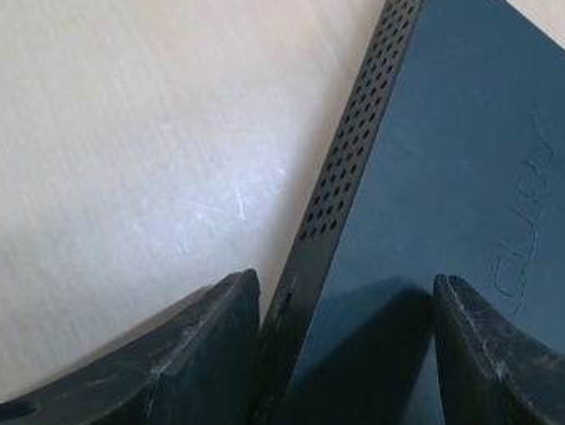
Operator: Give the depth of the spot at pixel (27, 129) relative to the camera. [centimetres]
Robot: 14.3 centimetres, roughly.
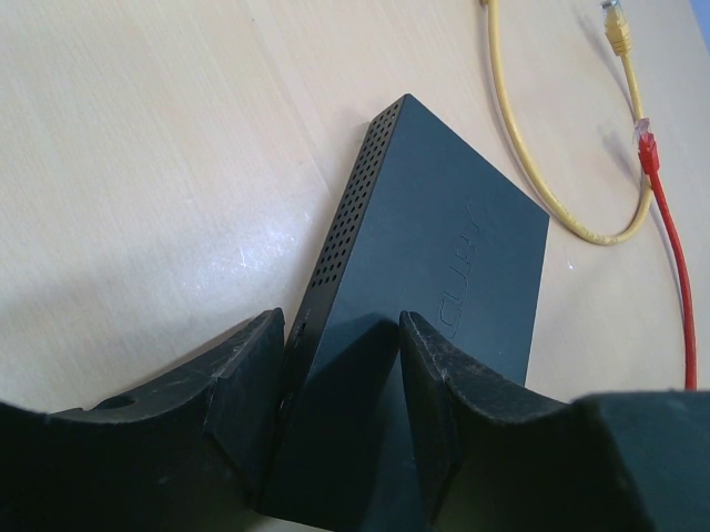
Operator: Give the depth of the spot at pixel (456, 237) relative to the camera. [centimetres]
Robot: 17.3 centimetres, roughly.
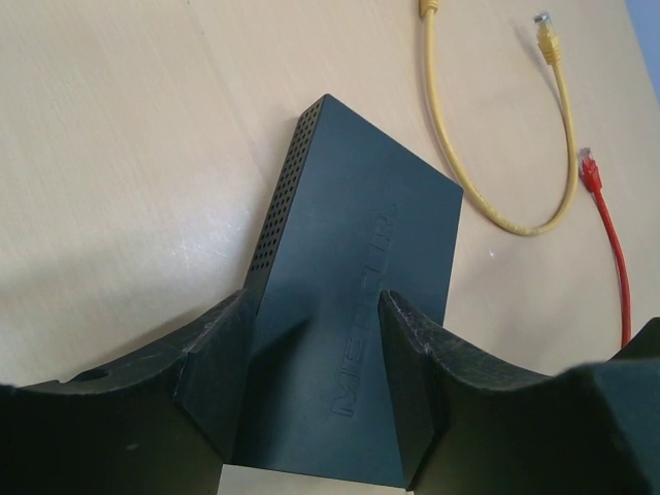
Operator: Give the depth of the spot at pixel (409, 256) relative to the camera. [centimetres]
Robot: 20.0 centimetres, roughly.
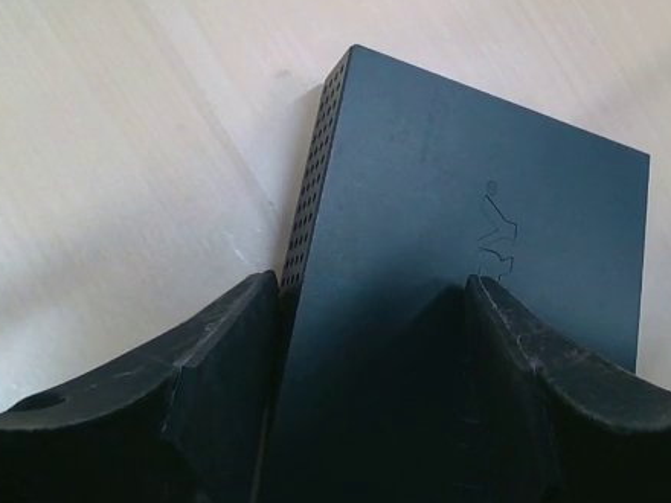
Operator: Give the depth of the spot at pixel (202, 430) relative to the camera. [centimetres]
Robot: 9.9 centimetres, roughly.
